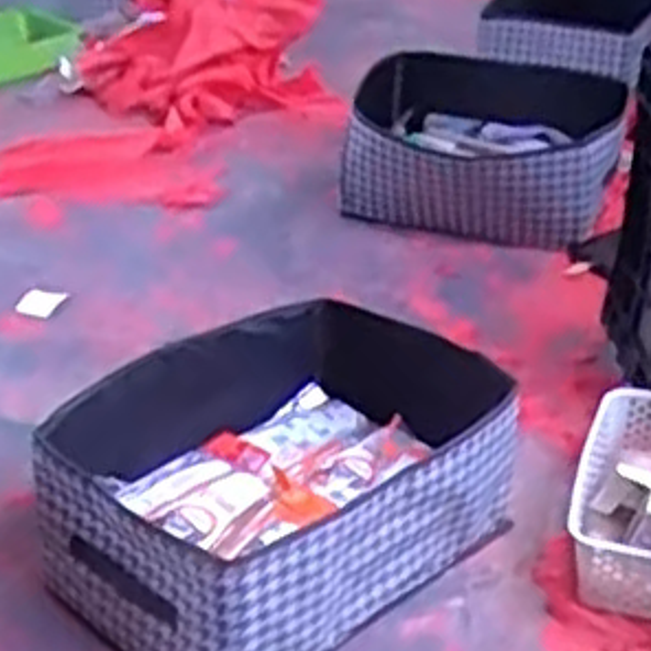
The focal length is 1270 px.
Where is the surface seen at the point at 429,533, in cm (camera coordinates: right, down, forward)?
(10.4, 20.7, 126.6)

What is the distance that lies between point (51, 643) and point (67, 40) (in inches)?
69.93

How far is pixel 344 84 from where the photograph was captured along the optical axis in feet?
8.89

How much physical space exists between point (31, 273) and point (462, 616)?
3.453 ft

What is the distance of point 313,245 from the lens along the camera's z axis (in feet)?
6.63

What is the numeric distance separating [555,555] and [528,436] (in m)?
0.24

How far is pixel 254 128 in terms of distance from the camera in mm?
2537

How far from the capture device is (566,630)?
4.101 feet

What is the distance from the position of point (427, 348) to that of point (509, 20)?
4.812 ft

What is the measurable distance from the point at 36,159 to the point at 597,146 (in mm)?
1046

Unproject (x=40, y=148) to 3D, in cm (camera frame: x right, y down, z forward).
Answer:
(-54.8, -34.1, 246.6)

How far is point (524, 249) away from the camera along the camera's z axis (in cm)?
203.5

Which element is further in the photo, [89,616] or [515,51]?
[515,51]

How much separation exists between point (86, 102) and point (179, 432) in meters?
1.42

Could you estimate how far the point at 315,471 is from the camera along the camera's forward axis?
4.639 ft

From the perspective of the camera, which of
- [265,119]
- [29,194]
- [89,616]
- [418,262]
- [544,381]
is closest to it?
[89,616]

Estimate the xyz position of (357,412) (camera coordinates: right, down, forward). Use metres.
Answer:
(0.038, 0.103, 1.505)

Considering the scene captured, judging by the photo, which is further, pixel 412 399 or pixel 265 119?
pixel 265 119

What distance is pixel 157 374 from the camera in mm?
1335

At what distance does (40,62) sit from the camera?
2733mm

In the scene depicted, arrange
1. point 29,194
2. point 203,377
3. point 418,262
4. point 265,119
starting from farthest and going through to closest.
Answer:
point 265,119
point 29,194
point 418,262
point 203,377

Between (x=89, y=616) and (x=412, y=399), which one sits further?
(x=412, y=399)

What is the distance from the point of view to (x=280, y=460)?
4.653 feet
